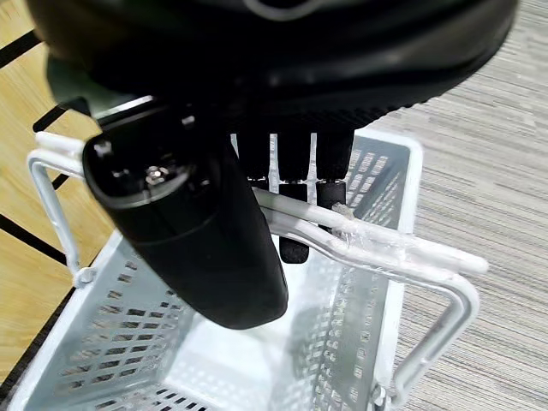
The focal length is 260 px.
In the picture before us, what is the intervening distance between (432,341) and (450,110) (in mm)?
1124

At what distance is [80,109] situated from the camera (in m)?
0.06

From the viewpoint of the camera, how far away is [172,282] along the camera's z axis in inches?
2.78

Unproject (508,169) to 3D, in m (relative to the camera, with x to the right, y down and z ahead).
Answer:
(0.744, -0.140, 0.820)

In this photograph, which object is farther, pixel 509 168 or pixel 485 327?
pixel 509 168

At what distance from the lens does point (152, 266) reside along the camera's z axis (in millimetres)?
67

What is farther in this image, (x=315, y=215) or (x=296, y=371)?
(x=296, y=371)

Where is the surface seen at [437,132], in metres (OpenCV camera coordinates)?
(0.580, -0.289, 0.915)

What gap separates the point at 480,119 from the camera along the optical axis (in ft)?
3.13

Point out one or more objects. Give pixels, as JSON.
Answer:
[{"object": "white perforated basket", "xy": [359, 283]}]

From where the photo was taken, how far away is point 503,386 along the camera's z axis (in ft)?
1.67

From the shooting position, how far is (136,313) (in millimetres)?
296

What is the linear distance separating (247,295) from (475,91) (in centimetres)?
137.8

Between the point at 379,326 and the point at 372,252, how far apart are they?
0.426ft

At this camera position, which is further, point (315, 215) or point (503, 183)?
point (503, 183)

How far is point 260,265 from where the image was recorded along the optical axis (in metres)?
0.08

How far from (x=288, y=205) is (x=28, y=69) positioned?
458 mm

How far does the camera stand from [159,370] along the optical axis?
324 mm
